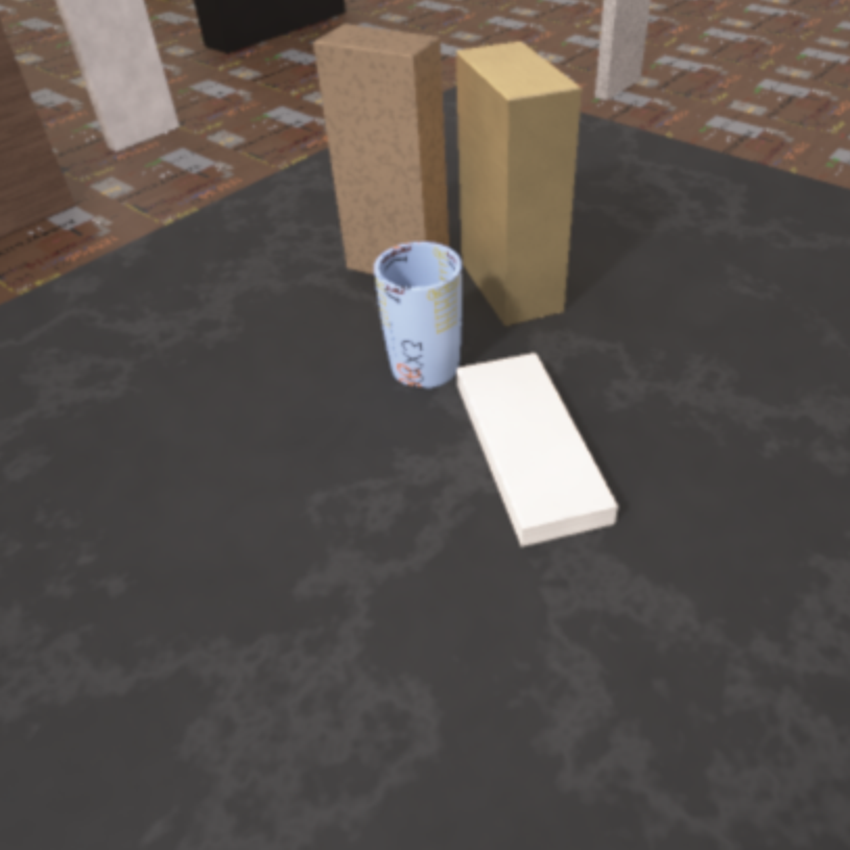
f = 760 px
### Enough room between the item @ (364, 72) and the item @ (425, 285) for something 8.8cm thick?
no

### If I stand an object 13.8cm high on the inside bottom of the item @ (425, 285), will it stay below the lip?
no

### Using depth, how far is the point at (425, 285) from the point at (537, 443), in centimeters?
11.8

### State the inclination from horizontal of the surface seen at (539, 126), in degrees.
90

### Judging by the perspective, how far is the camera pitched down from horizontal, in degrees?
45

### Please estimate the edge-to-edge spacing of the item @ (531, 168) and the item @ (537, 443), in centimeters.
4.6

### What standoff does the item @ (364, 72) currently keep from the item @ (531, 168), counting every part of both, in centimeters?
0.9

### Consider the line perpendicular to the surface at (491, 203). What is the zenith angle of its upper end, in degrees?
90

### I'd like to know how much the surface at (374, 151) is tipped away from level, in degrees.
90

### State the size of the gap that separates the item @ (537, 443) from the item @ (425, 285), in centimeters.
0.7

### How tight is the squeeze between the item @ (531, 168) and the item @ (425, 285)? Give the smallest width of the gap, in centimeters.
3.7

